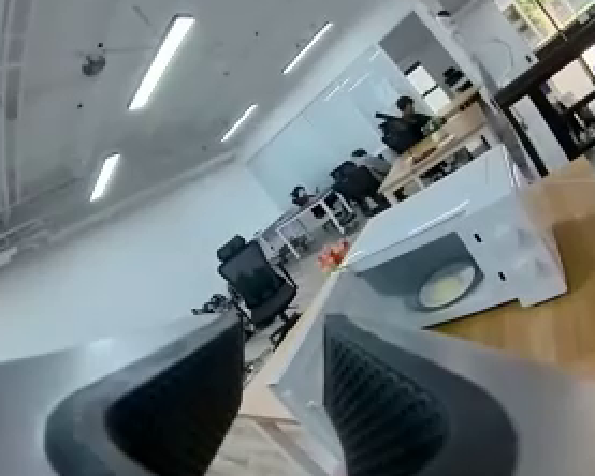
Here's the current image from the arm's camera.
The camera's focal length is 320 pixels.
the point at (x=192, y=299)-the plate closer to camera: The plate.
microwave pixel: (x=503, y=241)
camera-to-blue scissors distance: Not visible.
lens-to-point at (x=497, y=149) distance: 0.71m.
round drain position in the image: Not in the image.
